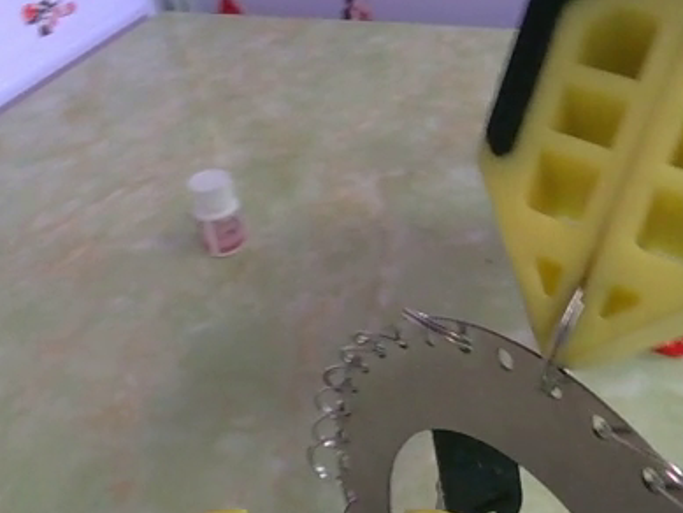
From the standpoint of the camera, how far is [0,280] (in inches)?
17.88

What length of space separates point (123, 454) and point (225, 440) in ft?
0.168

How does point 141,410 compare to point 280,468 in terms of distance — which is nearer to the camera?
point 280,468

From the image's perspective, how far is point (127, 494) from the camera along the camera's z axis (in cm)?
31.4

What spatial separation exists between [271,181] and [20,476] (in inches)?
10.56

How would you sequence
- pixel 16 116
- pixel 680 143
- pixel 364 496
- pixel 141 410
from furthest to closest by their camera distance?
pixel 16 116 > pixel 141 410 > pixel 364 496 > pixel 680 143

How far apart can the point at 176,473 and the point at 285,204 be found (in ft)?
0.724

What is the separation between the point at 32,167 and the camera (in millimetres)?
572

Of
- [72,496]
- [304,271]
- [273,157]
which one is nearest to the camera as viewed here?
[72,496]

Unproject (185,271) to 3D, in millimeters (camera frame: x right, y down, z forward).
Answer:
(-101, 10, 441)

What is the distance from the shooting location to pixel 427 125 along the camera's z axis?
55.2 centimetres

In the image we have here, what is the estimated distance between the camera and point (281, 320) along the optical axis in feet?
1.294

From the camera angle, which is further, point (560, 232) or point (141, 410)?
point (141, 410)

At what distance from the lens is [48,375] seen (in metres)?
0.380

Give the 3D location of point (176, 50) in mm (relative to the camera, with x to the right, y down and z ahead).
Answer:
(-177, -220, 738)

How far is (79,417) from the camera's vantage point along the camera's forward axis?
0.354 metres

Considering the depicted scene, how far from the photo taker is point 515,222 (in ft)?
0.391

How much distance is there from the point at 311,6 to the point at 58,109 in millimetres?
324

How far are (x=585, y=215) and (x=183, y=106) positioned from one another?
1.845ft

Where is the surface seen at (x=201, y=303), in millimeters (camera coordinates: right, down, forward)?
(-85, 28, 414)

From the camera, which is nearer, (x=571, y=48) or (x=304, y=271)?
(x=571, y=48)

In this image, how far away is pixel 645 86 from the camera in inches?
4.26
